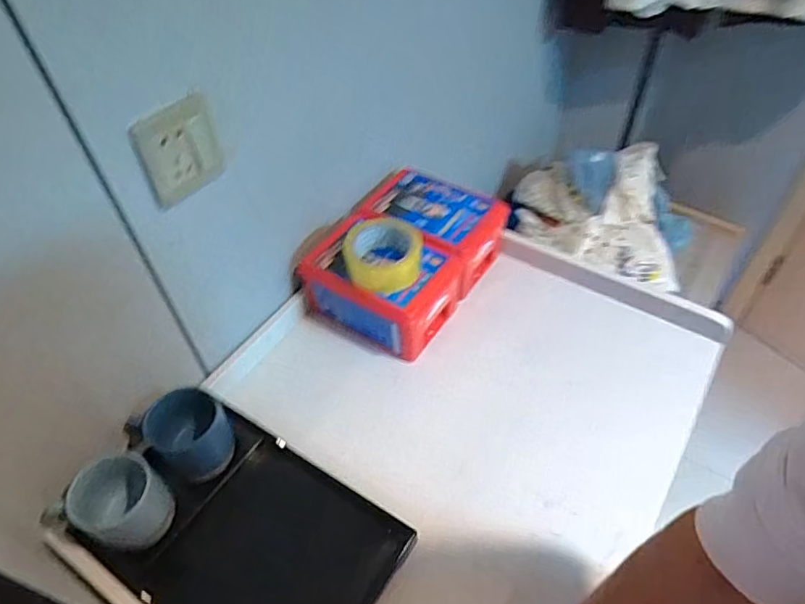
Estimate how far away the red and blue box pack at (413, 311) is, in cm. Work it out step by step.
Edges: (457, 185), (345, 327)
True size ≈ 27.6 cm
Apparent size = √((457 − 345)² + (327 − 185)²) = 181 px
Focal length ≈ 560 px
Depth = focal length × true size ÷ apparent size = 560 × 27.6 ÷ 181 = 85.4 cm
